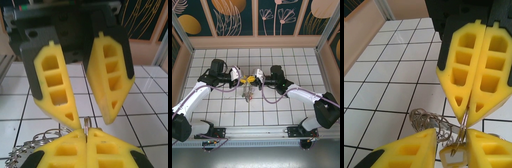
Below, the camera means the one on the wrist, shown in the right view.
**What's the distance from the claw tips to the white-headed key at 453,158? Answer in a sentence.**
The gap between the jaw tips and the white-headed key at 453,158 is about 1.4 inches.

